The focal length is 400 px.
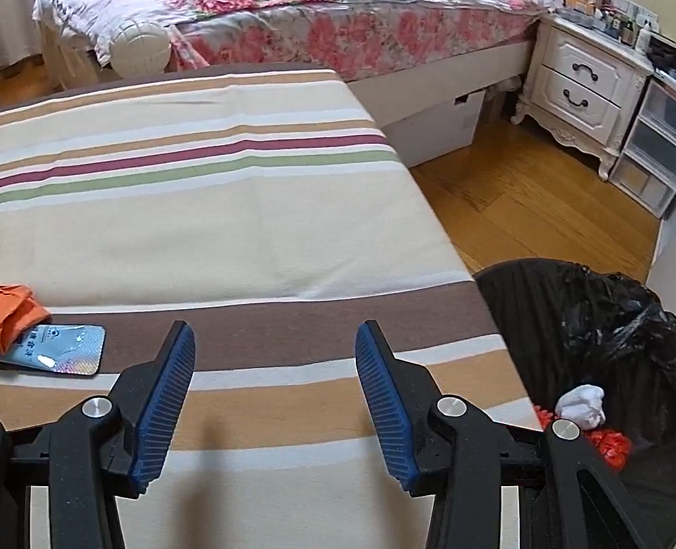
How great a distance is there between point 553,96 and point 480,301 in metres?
1.684

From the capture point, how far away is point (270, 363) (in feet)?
0.482

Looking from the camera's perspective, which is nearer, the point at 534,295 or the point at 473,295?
the point at 473,295

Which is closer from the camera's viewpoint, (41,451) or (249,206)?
(41,451)

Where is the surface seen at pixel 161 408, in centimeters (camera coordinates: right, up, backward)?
(-4.0, -3.2, -8.3)

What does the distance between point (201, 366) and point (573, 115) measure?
177.2cm

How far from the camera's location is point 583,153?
1.545m

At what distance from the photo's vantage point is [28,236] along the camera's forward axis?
172 mm

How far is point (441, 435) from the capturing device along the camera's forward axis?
0.257 feet

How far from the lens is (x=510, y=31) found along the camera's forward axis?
115.6 centimetres

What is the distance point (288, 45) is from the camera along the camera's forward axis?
2.079 ft

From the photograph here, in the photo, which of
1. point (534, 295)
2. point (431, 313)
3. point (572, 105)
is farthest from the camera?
point (572, 105)

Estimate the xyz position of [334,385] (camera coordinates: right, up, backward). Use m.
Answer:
(0.000, -0.041, -0.144)

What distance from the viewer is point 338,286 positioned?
17.3 centimetres

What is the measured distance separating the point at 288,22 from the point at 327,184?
0.554 meters

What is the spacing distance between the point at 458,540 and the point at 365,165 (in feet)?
0.687

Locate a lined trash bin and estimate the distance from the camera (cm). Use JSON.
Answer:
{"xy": [599, 332], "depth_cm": 28.0}

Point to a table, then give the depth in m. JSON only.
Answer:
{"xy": [159, 203], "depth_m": 0.197}

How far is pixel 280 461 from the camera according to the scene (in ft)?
0.406
